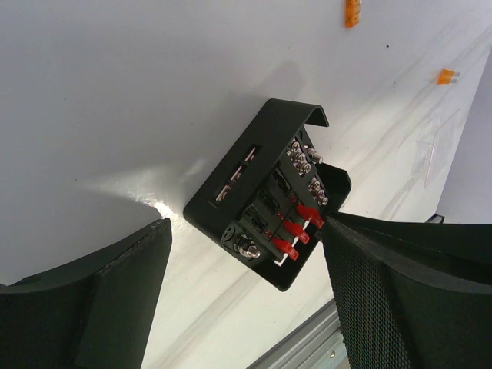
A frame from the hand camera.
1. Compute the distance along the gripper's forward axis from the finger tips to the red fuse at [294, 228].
About 2 cm
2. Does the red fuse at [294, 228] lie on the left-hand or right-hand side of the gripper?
Right
